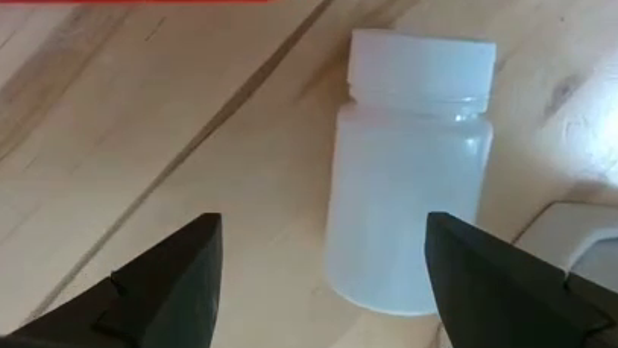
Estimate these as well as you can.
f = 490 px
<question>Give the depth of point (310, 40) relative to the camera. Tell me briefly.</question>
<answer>The scene depth at point (310, 40) is 13.7 cm.</answer>
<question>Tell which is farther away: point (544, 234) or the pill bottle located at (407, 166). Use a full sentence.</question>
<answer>When point (544, 234) and the pill bottle located at (407, 166) are compared by camera distance, the farther is point (544, 234).</answer>
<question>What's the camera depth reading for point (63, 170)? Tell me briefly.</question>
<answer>The scene depth at point (63, 170) is 12.6 cm.</answer>
